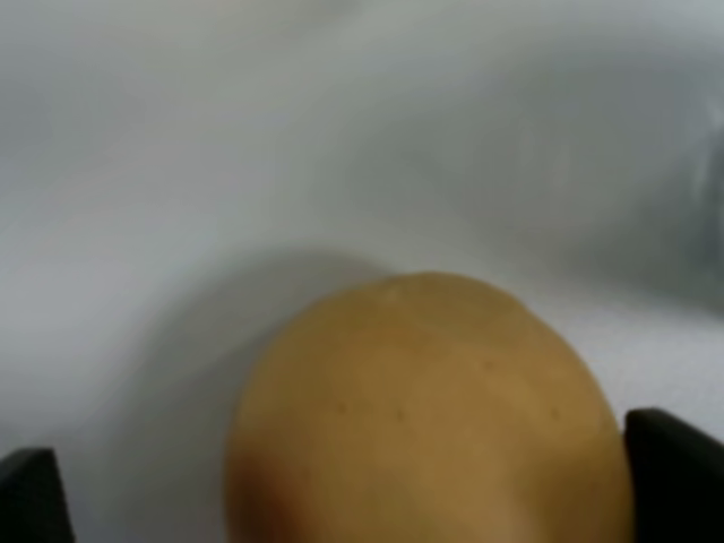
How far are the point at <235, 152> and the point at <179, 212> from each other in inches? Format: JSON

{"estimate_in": 0.5}

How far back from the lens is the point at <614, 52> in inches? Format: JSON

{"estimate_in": 4.9}

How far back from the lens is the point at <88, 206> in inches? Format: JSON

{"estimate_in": 4.5}

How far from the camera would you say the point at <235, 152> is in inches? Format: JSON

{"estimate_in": 4.6}

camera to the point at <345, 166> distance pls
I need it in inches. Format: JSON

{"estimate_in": 4.7}

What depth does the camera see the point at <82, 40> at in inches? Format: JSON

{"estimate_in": 4.5}

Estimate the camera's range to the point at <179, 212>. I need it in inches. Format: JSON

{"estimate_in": 4.5}

